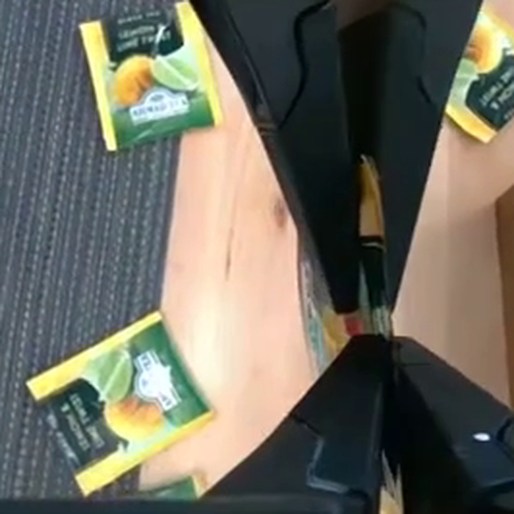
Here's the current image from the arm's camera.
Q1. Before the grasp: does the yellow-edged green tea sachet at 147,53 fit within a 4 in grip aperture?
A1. yes

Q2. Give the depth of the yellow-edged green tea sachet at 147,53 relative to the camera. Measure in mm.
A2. Somewhere near 355 mm.

